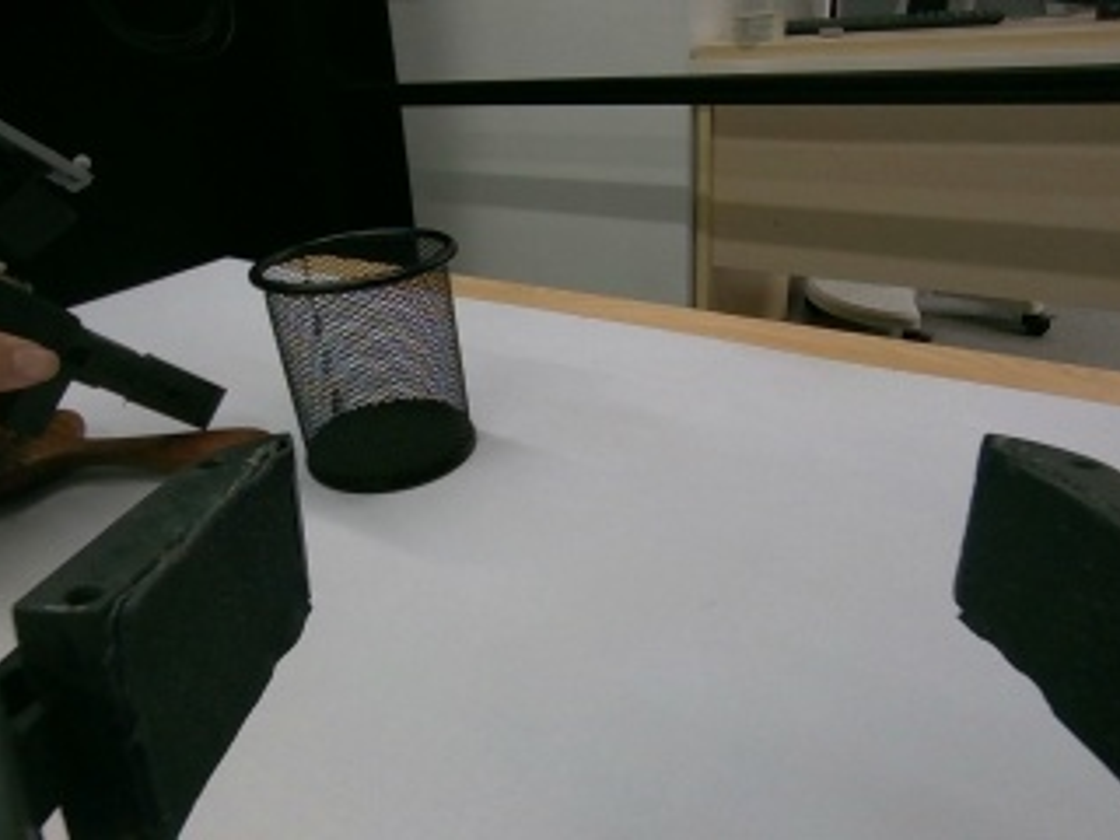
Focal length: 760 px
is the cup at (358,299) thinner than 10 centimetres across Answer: Yes.
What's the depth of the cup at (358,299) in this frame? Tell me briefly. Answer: About 30.0 centimetres.
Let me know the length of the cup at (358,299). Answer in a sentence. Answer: I'd say 12.4 centimetres.
